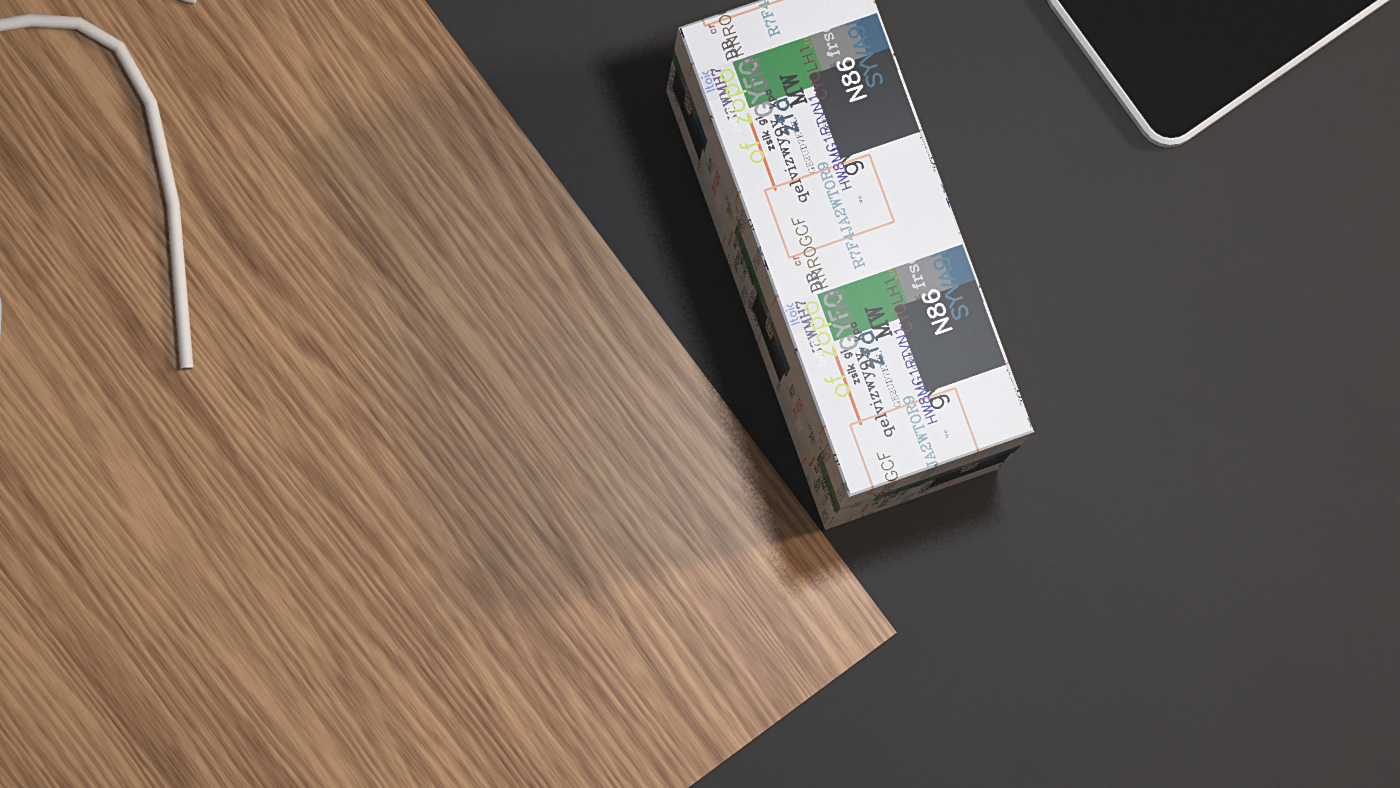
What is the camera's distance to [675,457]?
1394mm

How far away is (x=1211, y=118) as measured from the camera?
4.639 ft

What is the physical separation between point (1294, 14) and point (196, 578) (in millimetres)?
432

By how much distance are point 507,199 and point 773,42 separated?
0.134 m

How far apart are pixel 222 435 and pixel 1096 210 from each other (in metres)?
0.315

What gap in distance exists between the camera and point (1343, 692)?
1.395 metres

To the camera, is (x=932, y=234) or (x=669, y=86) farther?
(x=669, y=86)

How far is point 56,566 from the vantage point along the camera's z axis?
137.7 cm

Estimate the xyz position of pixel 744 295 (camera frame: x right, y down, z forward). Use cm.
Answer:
(1.5, -3.4, 139.1)

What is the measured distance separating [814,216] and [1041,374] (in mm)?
136

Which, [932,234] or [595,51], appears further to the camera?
[595,51]

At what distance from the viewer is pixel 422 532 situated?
1.385 m

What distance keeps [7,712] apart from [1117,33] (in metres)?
0.451

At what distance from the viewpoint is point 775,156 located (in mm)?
1313

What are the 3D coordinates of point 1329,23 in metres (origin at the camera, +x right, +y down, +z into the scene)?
(0.222, -0.131, 1.421)

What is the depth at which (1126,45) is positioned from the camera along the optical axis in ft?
4.645

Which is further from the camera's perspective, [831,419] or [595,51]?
[595,51]

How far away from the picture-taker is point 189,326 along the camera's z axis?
4.556 feet

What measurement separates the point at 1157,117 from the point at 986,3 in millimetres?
73

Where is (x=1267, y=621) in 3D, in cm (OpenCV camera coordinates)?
(19.7, 7.9, 139.7)

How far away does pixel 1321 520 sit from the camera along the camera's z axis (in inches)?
55.25
